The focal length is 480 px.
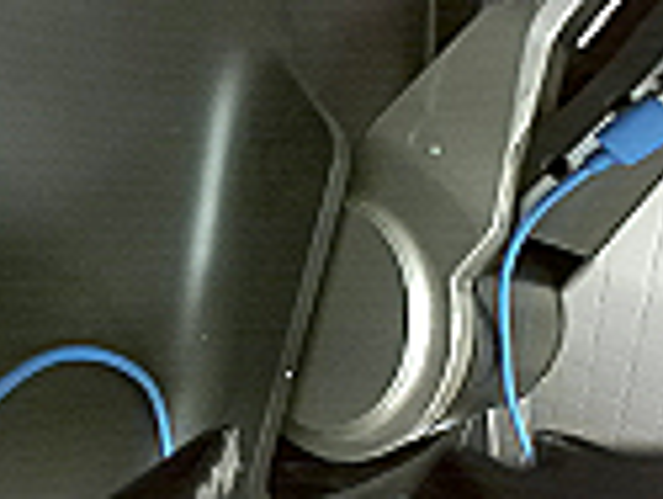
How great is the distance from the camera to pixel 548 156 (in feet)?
0.605

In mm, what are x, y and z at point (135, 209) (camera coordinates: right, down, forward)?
(-75, -15, 177)

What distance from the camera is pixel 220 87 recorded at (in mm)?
199

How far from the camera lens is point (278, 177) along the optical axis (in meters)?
0.204

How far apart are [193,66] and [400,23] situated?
215 millimetres

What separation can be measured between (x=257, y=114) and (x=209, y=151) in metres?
0.027

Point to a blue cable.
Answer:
[506,294]

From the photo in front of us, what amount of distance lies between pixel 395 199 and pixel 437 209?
0.061 feet

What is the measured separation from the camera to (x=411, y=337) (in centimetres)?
18.5

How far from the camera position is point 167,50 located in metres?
0.180

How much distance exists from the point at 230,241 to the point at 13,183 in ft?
0.281

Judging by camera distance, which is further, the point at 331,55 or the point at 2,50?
the point at 331,55

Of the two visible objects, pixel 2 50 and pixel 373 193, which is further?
pixel 373 193

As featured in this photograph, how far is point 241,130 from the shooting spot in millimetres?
205

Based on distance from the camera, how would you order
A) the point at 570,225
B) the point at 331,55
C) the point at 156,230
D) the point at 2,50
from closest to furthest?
1. the point at 2,50
2. the point at 156,230
3. the point at 570,225
4. the point at 331,55

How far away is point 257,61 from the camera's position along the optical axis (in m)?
0.210

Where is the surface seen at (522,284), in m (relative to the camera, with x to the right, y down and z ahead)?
(0.095, 0.017, 0.246)

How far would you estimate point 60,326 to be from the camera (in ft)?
0.525
